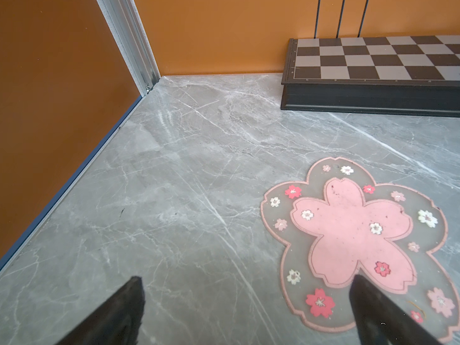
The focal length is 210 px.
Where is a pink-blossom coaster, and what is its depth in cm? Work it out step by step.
Location: (350, 225)
Edges: (280, 268), (445, 239)
Span in the image = √((445 - 280)² + (268 - 239)²) = 168 px
Real span ≈ 13.6 cm
Depth = focal length × real span / span in the image = 210 × 13.6 / 168 = 17.0 cm
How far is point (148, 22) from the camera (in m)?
0.402
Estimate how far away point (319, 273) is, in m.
0.162
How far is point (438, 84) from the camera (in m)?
0.249
